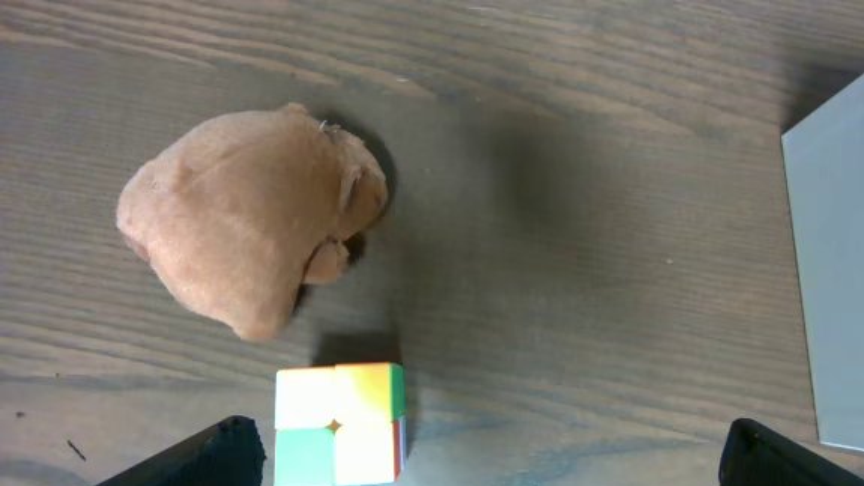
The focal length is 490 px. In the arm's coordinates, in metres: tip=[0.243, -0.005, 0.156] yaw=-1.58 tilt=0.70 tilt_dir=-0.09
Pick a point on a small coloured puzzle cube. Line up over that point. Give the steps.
Small coloured puzzle cube: pixel (338, 408)
Spot straight below the gripper: (458, 413)
Offset right in the image ≈ -0.052 m
Offset up in the image ≈ 0.004 m
Image right, in the arm's axes = (cos(yaw), sin(yaw)) = (cos(-1.58), sin(-1.58)) = (-0.009, -1.000)
Image up, in the arm's axes = (-sin(yaw), cos(yaw)) = (1.000, -0.009)
Move = offset right × image right + offset up × image up = -0.052 × (-0.009, -1.000) + 0.004 × (1.000, -0.009) = (0.004, 0.052) m
Goal = tip + move = (0.243, -0.005) + (0.004, 0.052) = (0.247, 0.047) m
Distance to move = √(0.004² + 0.052²) = 0.052 m
Lined up already (within 0.02 m)? 0.052 ≥ 0.02, so no
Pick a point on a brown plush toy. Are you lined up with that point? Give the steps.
Brown plush toy: pixel (245, 205)
Spot straight below the gripper: (458, 413)
Offset right in the image ≈ -0.088 m
Offset up in the image ≈ 0.080 m
Image right, in the arm's axes = (cos(yaw), sin(yaw)) = (cos(-1.58), sin(-1.58)) = (-0.009, -1.000)
Image up, in the arm's axes = (-sin(yaw), cos(yaw)) = (1.000, -0.009)
Move = offset right × image right + offset up × image up = -0.088 × (-0.009, -1.000) + 0.080 × (1.000, -0.009) = (0.081, 0.087) m
Goal = tip + move = (0.243, -0.005) + (0.081, 0.087) = (0.324, 0.082) m
Distance to move = √(0.081² + 0.087²) = 0.119 m
Lined up (within 0.02 m)? 0.119 ≥ 0.02, so no
